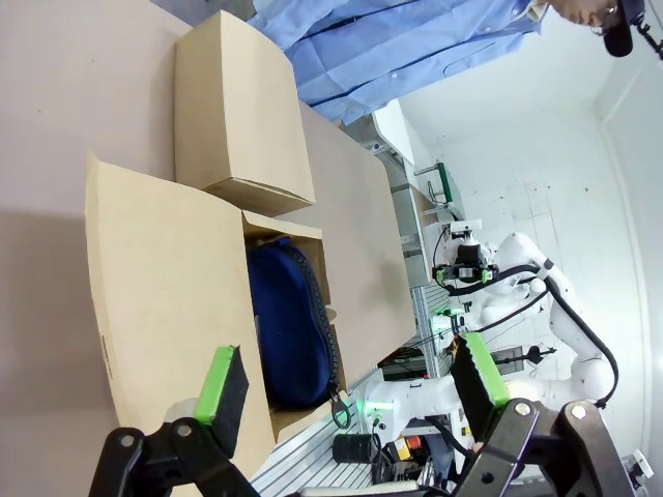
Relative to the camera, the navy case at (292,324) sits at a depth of 45 centimetres.
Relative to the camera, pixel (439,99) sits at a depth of 294 centimetres.
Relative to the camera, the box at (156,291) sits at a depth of 23 centimetres.
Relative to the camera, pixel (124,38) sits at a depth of 35 centimetres.
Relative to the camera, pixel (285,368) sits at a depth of 44 centimetres.
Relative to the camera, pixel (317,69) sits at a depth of 71 centimetres.
